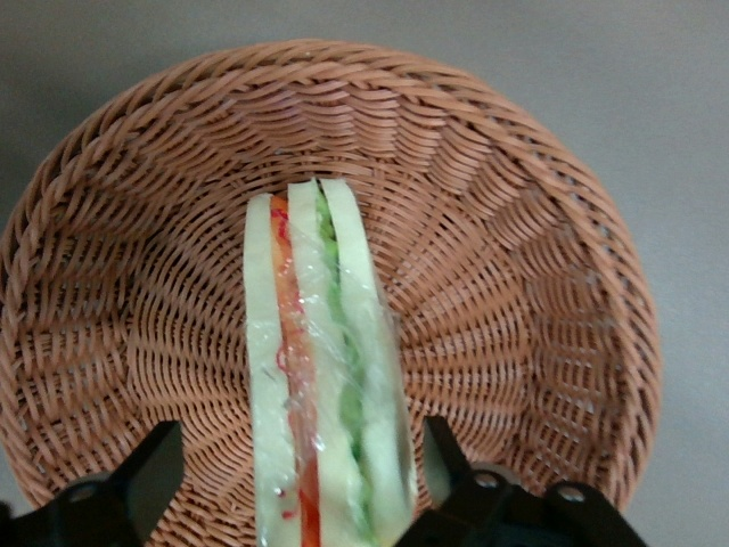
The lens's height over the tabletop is 9 inches.
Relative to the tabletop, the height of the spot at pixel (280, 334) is 3 inches.
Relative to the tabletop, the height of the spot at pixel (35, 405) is 2 inches.
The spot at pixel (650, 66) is 0 inches above the tabletop.
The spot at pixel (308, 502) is 5 inches above the tabletop.
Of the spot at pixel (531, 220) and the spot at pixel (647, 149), the spot at pixel (647, 149) is lower.
